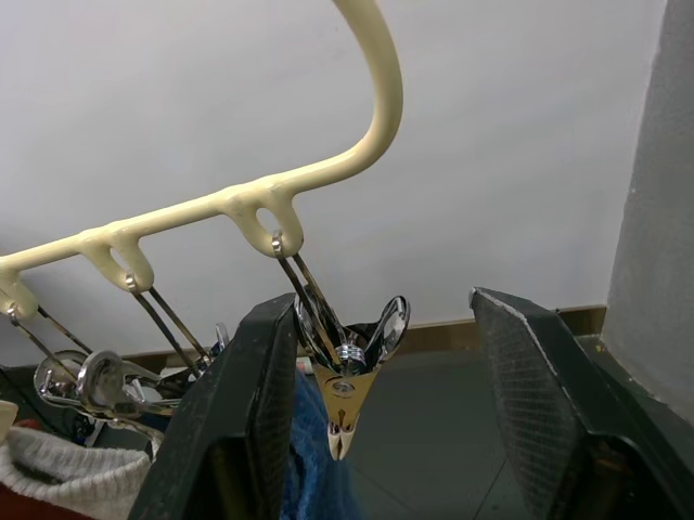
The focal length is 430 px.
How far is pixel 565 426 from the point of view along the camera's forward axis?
0.06m

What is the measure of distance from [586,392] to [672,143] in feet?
2.74

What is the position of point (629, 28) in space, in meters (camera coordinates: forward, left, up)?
(0.662, -0.441, 0.368)

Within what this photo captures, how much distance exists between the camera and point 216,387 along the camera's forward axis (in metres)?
0.07

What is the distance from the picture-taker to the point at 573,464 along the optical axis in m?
0.06

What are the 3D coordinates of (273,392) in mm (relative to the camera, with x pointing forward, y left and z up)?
(73, 13, -22)

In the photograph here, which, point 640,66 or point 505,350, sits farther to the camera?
point 640,66

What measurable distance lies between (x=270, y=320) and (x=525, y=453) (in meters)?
0.05

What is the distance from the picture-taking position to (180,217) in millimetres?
129

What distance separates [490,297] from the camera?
98 millimetres

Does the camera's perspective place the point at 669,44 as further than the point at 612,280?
No

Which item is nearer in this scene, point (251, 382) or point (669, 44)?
point (251, 382)

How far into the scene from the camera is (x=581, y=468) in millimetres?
61

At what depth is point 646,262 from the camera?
2.685 feet

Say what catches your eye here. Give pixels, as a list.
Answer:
- empty end clip (345,379)

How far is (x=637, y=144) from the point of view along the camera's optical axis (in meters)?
0.77

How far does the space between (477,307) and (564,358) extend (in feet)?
0.12

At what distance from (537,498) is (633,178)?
910mm
